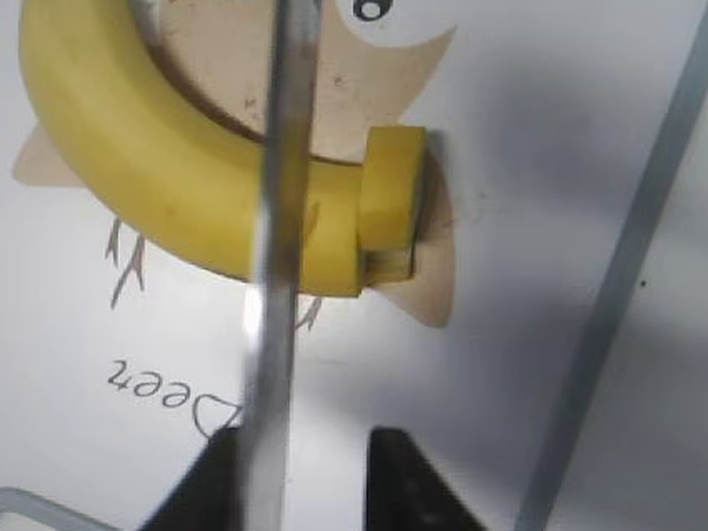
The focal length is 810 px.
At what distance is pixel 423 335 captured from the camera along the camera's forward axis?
23.5 centimetres

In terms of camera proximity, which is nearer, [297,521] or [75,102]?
[75,102]

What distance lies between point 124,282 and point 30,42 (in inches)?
2.83

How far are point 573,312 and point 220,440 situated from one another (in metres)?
0.15

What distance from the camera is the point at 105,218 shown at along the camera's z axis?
0.24 metres

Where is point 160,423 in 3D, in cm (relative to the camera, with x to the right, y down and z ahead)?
(-5.8, 4.8, 24.3)

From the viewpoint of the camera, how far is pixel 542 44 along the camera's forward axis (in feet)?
0.75

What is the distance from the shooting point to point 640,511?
23.8cm

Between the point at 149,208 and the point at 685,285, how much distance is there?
5.85 inches

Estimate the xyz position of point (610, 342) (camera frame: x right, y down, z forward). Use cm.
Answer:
(7.2, 2.2, 23.6)

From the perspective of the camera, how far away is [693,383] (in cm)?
23.6

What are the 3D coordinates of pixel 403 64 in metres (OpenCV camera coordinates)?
(0.014, -0.056, 0.230)

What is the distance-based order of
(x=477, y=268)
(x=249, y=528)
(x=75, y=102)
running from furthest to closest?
(x=477, y=268)
(x=75, y=102)
(x=249, y=528)

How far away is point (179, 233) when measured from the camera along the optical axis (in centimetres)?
21.4

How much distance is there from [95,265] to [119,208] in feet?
0.10

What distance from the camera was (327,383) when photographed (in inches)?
9.35

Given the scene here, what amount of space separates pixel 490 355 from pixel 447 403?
1.8 cm

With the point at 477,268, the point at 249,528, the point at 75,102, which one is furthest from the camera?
the point at 477,268

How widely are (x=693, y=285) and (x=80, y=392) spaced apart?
0.591 feet

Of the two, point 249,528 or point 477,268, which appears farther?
point 477,268

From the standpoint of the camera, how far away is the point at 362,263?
0.22 metres

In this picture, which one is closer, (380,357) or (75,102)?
(75,102)

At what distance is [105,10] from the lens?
0.22 m
